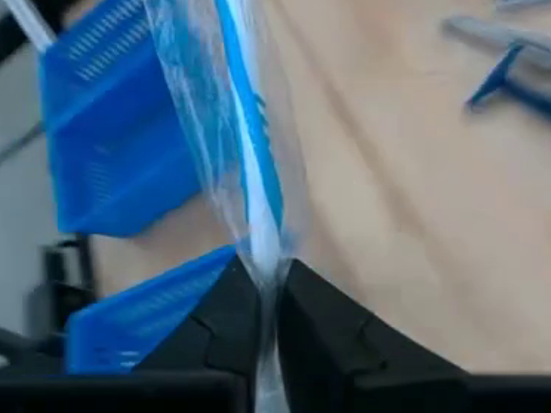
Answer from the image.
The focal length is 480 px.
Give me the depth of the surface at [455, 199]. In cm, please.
28.1 centimetres
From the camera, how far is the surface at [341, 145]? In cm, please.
32.6 centimetres
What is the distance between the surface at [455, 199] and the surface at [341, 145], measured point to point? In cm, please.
8.0 centimetres
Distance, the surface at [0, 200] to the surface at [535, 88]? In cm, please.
219.2 centimetres
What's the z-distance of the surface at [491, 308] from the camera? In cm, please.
25.4 centimetres
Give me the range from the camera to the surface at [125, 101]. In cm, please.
39.2 centimetres
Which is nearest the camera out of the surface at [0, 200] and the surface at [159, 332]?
The surface at [159, 332]
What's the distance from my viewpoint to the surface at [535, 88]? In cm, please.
28.6 centimetres
